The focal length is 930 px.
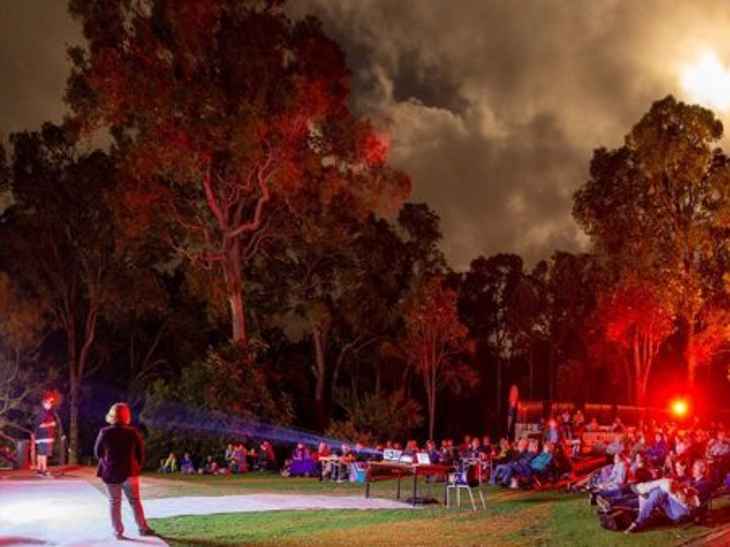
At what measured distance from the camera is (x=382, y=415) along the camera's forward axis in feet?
102

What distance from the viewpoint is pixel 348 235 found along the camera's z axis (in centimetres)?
3238

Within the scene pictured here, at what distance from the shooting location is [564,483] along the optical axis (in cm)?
1926

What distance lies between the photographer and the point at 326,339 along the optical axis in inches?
1635

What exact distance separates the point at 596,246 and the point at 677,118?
247 inches

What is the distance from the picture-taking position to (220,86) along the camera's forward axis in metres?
27.4

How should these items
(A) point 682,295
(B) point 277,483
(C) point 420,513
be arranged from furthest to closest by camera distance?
(A) point 682,295, (B) point 277,483, (C) point 420,513

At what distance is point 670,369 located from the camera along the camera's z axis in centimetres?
5009

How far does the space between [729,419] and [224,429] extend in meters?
27.1

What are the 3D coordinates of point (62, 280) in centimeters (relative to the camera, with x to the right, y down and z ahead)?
(-1199, 29, 3730)

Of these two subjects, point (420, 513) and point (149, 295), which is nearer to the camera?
point (420, 513)

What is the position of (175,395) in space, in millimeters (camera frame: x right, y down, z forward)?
(-5427, 3506, 26888)

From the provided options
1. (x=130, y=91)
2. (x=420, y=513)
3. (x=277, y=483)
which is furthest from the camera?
(x=130, y=91)

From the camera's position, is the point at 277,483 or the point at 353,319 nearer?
the point at 277,483

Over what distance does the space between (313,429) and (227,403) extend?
1089 centimetres

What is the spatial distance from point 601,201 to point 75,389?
2258 cm

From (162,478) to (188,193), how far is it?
11222mm

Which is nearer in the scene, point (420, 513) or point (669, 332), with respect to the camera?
point (420, 513)

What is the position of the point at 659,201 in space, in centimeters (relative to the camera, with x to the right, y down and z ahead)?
(1128, -276, 3526)

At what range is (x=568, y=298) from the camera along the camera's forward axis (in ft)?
158

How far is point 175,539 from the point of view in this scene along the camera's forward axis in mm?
10673

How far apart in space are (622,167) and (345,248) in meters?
11.5

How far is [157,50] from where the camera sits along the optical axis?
27.3m
